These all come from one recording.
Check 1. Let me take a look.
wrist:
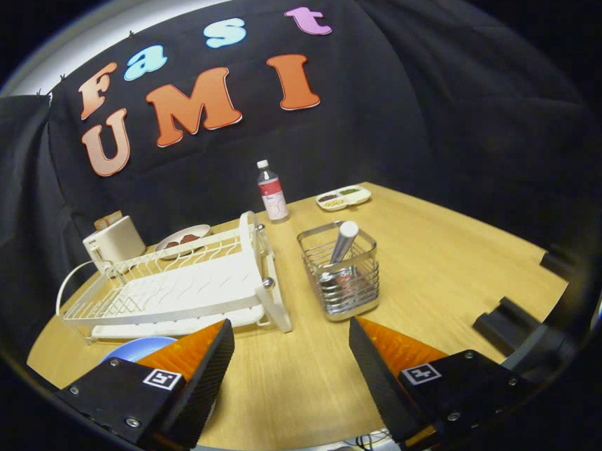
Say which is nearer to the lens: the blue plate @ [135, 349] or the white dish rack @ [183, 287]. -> That's the blue plate.
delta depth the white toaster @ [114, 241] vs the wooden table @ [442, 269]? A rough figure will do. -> I'd say 24 cm.
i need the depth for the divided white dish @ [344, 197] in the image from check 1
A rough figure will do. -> 63 cm from the camera.
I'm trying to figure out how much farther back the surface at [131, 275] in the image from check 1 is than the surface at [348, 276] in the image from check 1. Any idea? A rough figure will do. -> That's about 26 cm.
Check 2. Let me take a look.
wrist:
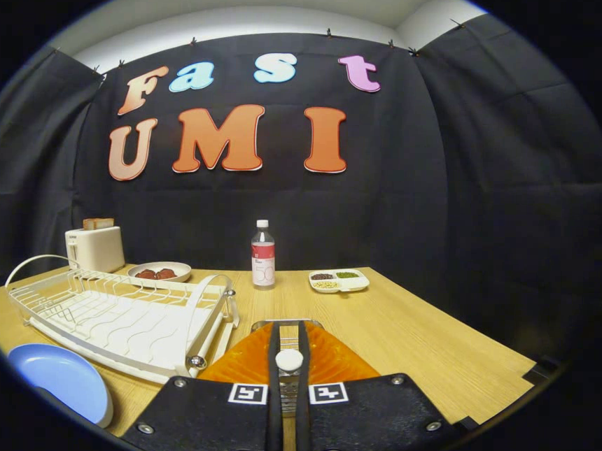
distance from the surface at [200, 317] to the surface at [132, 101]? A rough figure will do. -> That's roughly 117 cm.
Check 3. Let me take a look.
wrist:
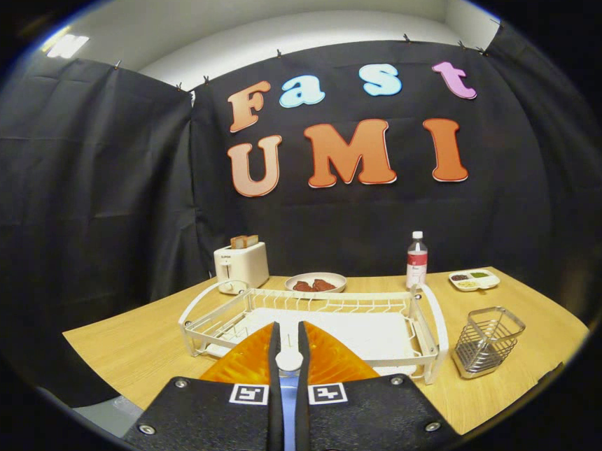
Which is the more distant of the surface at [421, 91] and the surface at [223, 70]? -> Farther: the surface at [223, 70]
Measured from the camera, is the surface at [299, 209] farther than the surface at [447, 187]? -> Yes
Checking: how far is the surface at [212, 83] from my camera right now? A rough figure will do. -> That's 113 cm.
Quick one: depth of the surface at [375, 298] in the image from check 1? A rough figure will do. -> The depth is 25 cm.
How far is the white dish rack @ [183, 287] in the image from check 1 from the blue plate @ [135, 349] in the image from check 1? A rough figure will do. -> 19 cm or so.
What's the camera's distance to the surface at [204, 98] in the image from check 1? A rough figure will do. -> 67 cm from the camera.
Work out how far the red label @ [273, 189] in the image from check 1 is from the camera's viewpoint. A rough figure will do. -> Around 59 cm.
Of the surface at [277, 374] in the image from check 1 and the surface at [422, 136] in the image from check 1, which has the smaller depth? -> The surface at [277, 374] in the image from check 1 is closer.
